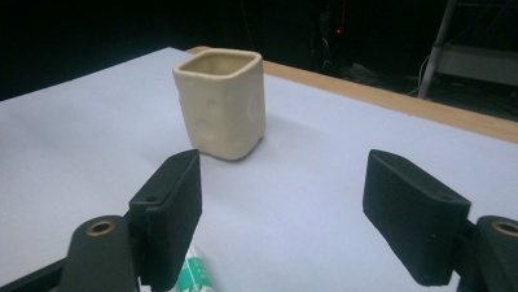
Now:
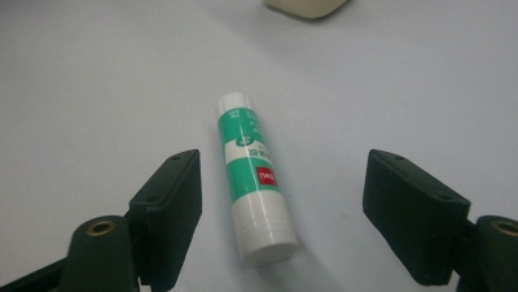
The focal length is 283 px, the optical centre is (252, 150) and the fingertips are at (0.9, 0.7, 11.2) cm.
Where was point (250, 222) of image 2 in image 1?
out of view
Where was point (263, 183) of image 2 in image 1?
out of view
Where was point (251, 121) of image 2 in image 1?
[199, 268]
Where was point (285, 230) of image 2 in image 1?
out of view
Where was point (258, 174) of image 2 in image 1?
out of view
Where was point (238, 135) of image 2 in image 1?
[190, 284]
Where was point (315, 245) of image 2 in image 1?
out of view
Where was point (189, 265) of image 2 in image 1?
out of view
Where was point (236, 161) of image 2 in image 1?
out of view
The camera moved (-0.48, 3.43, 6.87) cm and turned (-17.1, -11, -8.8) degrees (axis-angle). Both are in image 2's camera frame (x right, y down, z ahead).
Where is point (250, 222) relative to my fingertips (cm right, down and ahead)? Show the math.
Match in image 1: out of view, so can't triangulate
Depth by eye ≈ 12.2 cm
Right of the camera = (x − centre x) × depth ÷ focal length = (250 − 252) × 12.2 ÷ 283 = -0.1 cm
Down from the camera = (y − centre y) × depth ÷ focal length = (222 − 150) × 12.2 ÷ 283 = 3.1 cm
From the fingertips = (right, down, depth) − fingertips = (-0.1, 3.1, 12.2) − (0.9, 0.7, 11.2) = (-1.0, 2.4, 1.0) cm
Would closing now pinch that exact spot? no
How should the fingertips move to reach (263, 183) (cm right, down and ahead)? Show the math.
Match in image 1: out of view, so can't triangulate
Depth by eye ≈ 13.2 cm
Right of the camera = (x − centre x) × depth ÷ focal length = (263 − 252) × 13.2 ÷ 283 = 0.5 cm
Down from the camera = (y − centre y) × depth ÷ focal length = (183 − 150) × 13.2 ÷ 283 = 1.5 cm
From the fingertips = (right, down, depth) − fingertips = (0.5, 1.5, 13.2) − (0.9, 0.7, 11.2) = (-0.4, 0.8, 2.0) cm
Would closing now pinch that exact spot? no
